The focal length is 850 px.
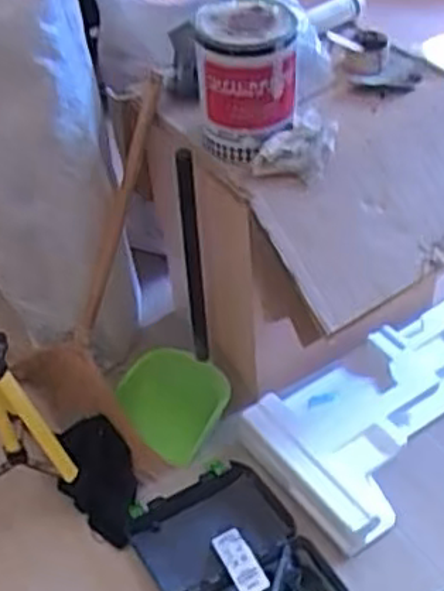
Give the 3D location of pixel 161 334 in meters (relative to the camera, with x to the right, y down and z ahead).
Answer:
(-0.143, 0.097, 2.064)

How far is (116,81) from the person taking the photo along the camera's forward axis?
1683mm

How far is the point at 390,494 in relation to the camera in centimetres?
164.6

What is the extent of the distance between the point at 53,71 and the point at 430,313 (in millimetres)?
909

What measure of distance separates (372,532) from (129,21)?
1053mm

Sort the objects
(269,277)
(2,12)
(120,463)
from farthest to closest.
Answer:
(120,463) > (269,277) > (2,12)

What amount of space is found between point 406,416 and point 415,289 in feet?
1.230

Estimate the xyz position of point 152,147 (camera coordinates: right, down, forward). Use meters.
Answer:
(-0.127, -0.269, 1.641)

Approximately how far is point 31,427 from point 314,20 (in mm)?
922

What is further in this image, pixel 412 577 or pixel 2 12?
pixel 412 577

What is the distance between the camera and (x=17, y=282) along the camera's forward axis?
5.909 feet

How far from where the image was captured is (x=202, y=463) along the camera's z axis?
1.721m

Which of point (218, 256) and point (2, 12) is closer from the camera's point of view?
point (2, 12)

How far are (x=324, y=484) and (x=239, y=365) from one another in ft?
1.079

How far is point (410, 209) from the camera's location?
1479 mm

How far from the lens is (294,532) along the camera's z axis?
5.017 ft

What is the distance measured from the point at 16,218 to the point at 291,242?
55.9cm

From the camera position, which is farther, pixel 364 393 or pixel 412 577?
pixel 364 393

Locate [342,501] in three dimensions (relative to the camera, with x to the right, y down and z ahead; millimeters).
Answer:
(223, 378, 1528)

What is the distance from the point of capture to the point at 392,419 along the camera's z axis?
64.61 inches

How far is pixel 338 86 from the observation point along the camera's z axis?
159.5cm

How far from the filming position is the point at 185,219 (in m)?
1.621

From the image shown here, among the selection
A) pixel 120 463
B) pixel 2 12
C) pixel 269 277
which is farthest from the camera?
pixel 120 463
